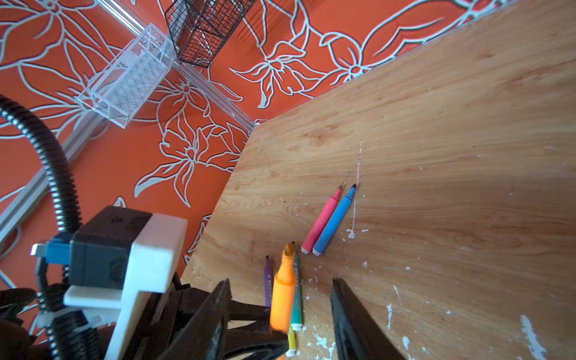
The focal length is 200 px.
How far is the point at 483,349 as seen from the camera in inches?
6.52

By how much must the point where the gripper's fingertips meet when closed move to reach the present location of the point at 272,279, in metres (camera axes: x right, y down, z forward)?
(-0.015, 0.126, 0.266)

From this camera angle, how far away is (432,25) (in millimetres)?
385

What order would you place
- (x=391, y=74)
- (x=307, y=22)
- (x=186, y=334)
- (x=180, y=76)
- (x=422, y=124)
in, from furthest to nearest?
(x=180, y=76)
(x=307, y=22)
(x=391, y=74)
(x=422, y=124)
(x=186, y=334)

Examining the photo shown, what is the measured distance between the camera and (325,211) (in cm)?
34.1

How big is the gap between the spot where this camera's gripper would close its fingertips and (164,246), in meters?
0.06

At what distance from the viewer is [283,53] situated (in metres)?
0.56

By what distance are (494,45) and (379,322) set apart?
383 millimetres

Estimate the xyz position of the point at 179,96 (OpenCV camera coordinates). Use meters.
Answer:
(-0.371, -0.265, 0.738)

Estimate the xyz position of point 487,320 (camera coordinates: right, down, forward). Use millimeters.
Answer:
(175, 116, 171)

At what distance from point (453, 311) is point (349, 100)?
39.3 centimetres

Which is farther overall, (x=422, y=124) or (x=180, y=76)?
(x=180, y=76)

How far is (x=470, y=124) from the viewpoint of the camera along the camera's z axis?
25.7 cm

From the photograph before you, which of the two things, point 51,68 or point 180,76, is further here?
point 180,76

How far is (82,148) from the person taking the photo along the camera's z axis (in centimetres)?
56.0

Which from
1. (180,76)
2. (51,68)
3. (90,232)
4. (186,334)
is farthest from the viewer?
(180,76)

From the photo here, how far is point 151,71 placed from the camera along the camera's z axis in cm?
57.8

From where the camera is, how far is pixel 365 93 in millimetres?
440

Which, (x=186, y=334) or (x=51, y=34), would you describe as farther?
(x=51, y=34)

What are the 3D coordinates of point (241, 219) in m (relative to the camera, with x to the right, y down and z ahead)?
(-0.109, 0.118, 0.557)

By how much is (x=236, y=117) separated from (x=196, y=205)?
0.38m

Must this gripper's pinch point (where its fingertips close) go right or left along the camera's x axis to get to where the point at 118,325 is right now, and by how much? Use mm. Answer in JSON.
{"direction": "left", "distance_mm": 86}

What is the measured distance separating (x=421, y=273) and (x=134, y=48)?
0.74 m

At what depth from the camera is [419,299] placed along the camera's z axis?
0.21 m

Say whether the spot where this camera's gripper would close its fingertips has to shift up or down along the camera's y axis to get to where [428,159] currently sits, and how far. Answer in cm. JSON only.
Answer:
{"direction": "up", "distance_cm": 6.9}

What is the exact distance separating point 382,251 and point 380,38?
0.42 meters

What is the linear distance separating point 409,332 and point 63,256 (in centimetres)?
28.2
